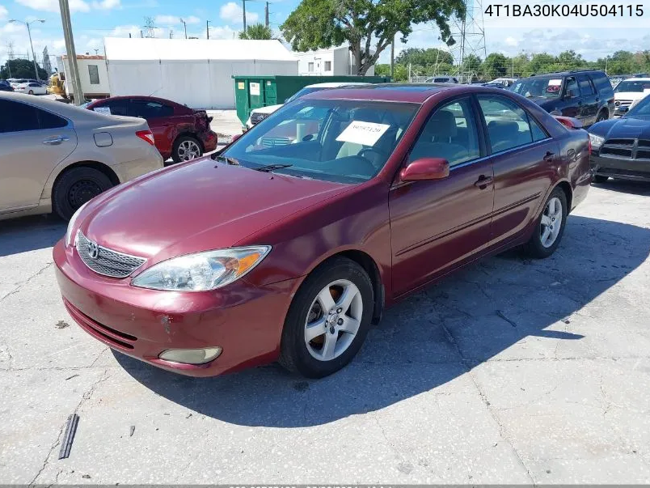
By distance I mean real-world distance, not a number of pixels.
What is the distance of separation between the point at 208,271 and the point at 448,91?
239 cm

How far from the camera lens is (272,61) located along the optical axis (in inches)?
1274

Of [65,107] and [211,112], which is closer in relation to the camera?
[65,107]

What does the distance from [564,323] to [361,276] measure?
1.75 m

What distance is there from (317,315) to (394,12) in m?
29.6

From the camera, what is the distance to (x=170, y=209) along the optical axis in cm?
305

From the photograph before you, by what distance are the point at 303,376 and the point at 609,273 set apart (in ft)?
10.8

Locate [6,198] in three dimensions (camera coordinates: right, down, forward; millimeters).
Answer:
(-3325, -473, 5581)

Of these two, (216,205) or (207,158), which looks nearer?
(216,205)

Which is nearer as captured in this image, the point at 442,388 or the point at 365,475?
the point at 365,475

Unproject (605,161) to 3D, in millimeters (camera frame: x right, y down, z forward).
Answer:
(4230, -1242, 8104)

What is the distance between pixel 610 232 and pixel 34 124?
6482 millimetres

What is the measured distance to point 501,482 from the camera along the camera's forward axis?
240 centimetres

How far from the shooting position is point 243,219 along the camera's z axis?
282 cm

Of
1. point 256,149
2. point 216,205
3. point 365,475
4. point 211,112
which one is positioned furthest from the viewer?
point 211,112

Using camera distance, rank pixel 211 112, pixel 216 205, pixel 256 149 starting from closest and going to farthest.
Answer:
pixel 216 205
pixel 256 149
pixel 211 112

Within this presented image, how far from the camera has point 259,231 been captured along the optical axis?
8.87 ft

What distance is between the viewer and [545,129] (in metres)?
4.88

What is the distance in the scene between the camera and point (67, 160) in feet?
19.3

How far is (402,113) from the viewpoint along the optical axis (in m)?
3.66

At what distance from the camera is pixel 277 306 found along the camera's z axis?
271 cm

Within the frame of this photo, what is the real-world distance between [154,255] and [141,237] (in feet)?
0.66

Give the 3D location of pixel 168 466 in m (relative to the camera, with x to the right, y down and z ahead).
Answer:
(-0.72, 1.02, 2.47)
